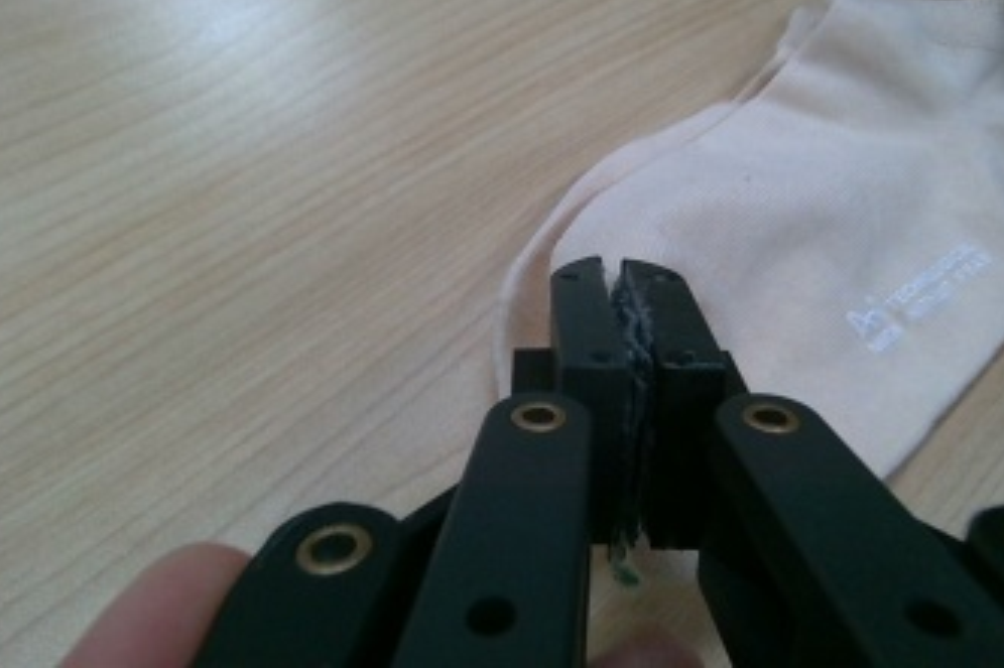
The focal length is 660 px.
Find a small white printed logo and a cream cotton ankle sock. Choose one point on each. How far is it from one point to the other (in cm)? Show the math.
Small white printed logo: pixel (893, 312), depth ≈ 13.4 cm
Cream cotton ankle sock: pixel (869, 207), depth ≈ 14.6 cm
Gap in the image plane ≈ 2.4 cm
Depth gap = 14.6 − 13.4 = 1.2 cm
Straight-line distance = √(gap in the image plane² + depth gap²) = √(2.4² + 1.2²) = 2.7 cm
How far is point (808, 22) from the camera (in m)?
0.186
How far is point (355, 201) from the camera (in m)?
0.154
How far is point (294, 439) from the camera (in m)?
0.127
